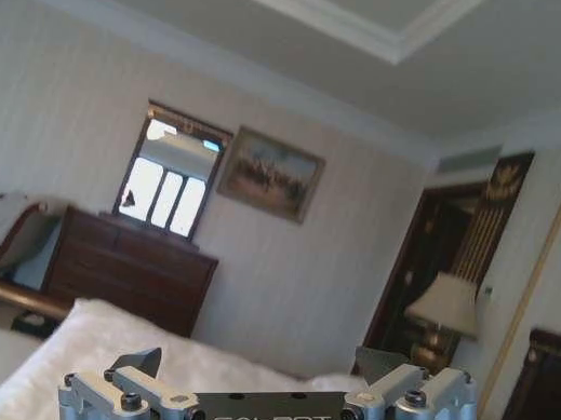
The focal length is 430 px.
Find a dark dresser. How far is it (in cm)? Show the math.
Location: (156, 276)
Edges: (55, 248), (205, 292)
Size in the image = √((205 − 55)² + (292 − 248)²) = 156 px
True size ≈ 113.8 cm
Distance from the camera = focal length × true size / size in the image = 430 × 113.8 / 156 = 313.7 cm
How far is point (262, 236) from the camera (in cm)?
372.9
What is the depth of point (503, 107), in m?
2.85
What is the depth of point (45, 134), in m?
3.43
